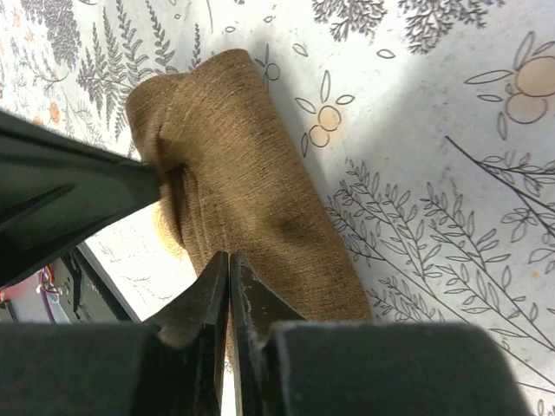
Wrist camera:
the napkin near x=241, y=165 ahead of fingertips along the gripper's pointing direction: 1 inch
